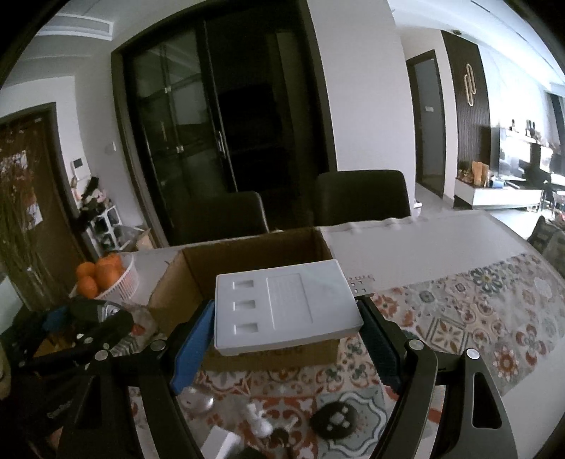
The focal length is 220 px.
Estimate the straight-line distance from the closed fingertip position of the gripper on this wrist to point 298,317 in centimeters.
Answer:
2.9

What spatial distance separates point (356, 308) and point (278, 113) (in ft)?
5.20

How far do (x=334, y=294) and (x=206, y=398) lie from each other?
0.851ft

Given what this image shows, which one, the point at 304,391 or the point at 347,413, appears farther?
the point at 304,391

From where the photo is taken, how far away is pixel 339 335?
9.8 cm

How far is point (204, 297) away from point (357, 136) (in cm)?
131.1

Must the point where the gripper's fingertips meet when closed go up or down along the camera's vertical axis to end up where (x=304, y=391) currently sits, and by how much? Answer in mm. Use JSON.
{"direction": "down", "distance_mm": 168}

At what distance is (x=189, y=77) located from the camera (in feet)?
3.66

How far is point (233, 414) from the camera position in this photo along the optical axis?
0.23 metres

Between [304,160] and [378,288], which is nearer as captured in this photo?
[378,288]

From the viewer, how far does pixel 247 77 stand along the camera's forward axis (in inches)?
47.00

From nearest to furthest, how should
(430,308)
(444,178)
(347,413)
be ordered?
(347,413) → (430,308) → (444,178)

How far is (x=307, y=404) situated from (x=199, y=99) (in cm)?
171.0

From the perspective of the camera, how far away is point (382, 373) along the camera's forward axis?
70 mm

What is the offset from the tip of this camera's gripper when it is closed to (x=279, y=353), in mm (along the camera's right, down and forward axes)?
(-9, 104, 123)

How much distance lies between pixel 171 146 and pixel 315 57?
1.22 metres

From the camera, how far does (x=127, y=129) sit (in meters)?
1.21

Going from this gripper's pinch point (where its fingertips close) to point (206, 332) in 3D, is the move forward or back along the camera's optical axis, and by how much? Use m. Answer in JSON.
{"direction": "back", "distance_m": 0.037}

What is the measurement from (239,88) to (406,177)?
135.7 cm

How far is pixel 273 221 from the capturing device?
1.77m

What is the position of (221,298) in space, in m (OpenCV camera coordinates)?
(-0.034, 0.030, 0.109)

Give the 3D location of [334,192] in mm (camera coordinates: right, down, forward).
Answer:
(183, -192, 798)

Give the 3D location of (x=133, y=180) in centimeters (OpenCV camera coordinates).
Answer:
(-123.9, -50.6, 140.3)

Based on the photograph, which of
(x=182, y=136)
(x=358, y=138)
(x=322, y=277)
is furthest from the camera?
(x=182, y=136)

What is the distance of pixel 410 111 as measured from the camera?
3.622 feet

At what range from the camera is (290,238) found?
1.081ft
